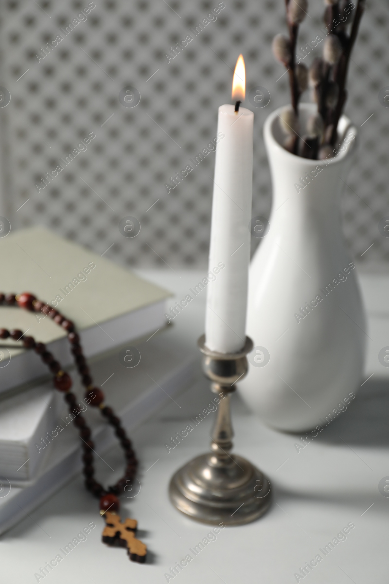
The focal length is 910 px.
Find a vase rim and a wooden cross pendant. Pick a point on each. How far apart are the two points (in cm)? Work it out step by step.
Vase rim: at (299, 158), depth: about 55.0 cm
Wooden cross pendant: at (123, 536), depth: about 52.0 cm
Difference in the image plane: about 24.4 cm
Depth difference = 55.0 - 52.0 = 3.0 cm
Distance = sqrt(difference in the image plane^2 + depth difference^2) = sqrt(24.4^2 + 3.0^2) = 24.6 cm
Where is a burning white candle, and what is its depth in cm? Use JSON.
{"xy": [231, 223], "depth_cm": 48.9}
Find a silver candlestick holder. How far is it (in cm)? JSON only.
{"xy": [220, 468], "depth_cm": 54.9}
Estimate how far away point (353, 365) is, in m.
0.587
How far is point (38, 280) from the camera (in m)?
0.673
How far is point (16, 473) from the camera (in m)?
0.534
